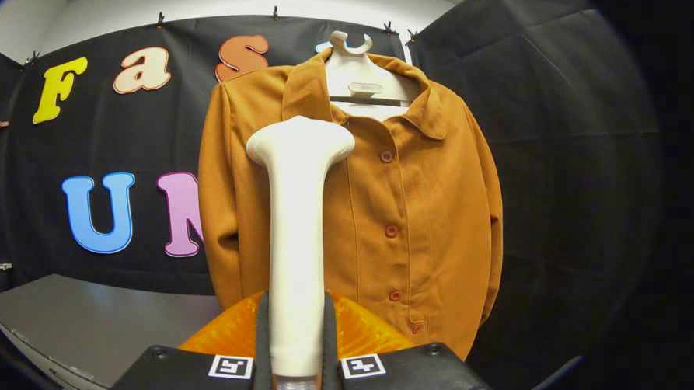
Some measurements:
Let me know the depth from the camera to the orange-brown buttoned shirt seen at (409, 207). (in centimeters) I'd say 31.5 centimeters.
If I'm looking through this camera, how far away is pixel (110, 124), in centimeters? It's about 54.8 centimeters away.
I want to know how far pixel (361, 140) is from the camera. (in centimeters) Roughly 30.1 centimeters from the viewpoint.
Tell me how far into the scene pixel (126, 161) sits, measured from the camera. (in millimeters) 588 millimeters, roughly.
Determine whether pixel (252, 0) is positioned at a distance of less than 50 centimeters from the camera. no
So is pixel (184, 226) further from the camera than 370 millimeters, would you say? yes
